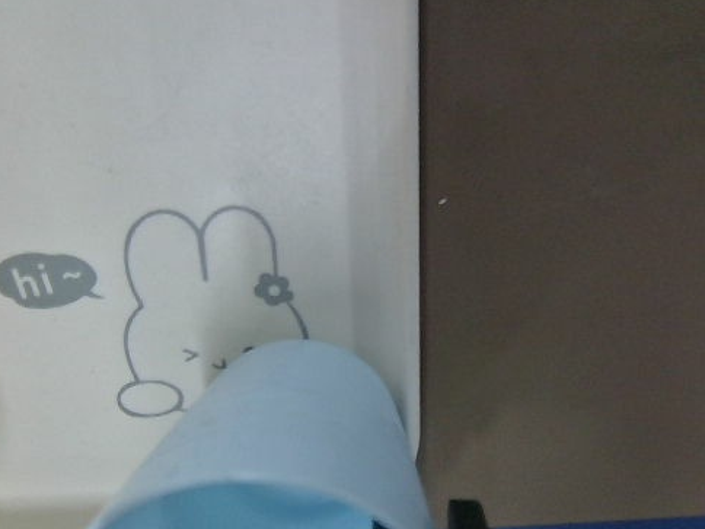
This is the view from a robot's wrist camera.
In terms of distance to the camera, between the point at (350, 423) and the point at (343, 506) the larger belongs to the point at (343, 506).
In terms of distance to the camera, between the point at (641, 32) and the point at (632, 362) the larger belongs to the point at (632, 362).
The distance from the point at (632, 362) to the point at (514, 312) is 4 centimetres.
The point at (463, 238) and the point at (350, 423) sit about 6 centimetres from each other.
